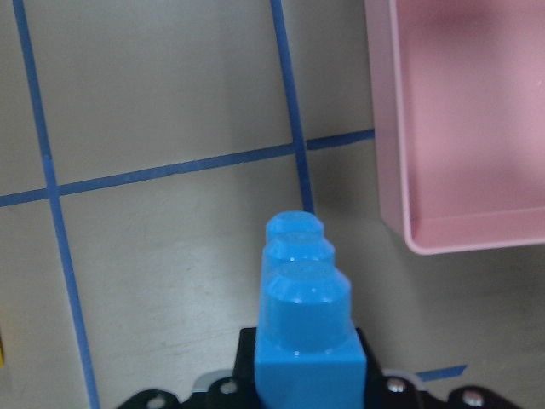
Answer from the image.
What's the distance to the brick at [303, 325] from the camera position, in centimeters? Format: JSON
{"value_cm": 12.5}

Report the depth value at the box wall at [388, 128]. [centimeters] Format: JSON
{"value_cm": 30.7}

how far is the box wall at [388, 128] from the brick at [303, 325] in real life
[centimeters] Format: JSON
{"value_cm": 22.2}

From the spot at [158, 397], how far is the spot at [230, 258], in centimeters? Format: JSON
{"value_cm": 27.3}

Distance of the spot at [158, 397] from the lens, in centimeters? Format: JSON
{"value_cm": 10.5}

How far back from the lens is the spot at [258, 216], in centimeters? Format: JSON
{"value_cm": 37.5}

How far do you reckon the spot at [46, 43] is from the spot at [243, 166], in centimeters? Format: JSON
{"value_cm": 21.3}

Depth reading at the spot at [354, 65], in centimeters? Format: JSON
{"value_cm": 36.4}

